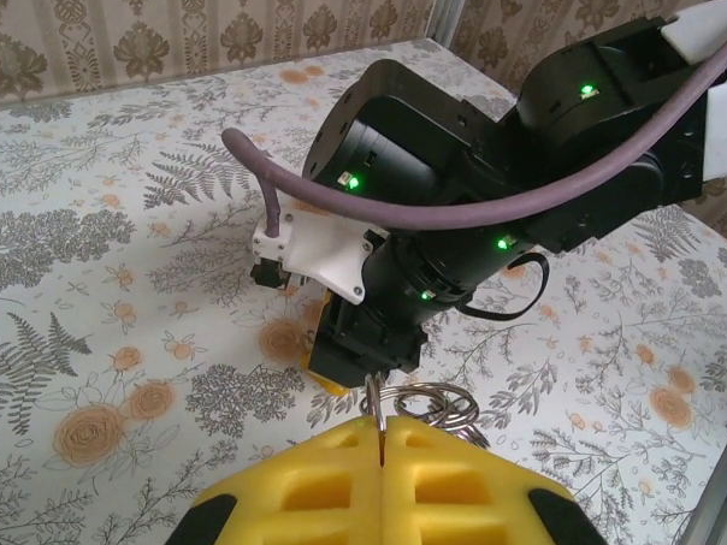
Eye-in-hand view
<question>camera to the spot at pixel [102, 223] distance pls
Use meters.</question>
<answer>around 0.427 m</answer>
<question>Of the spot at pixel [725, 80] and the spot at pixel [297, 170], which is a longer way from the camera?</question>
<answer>the spot at pixel [297, 170]</answer>
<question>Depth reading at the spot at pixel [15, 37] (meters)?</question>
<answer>around 0.495 m</answer>
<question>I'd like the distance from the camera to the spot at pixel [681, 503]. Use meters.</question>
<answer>around 0.369 m</answer>
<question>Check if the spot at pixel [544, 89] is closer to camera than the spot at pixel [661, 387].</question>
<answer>yes</answer>
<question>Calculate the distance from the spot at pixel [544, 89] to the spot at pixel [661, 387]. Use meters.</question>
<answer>around 0.364 m</answer>
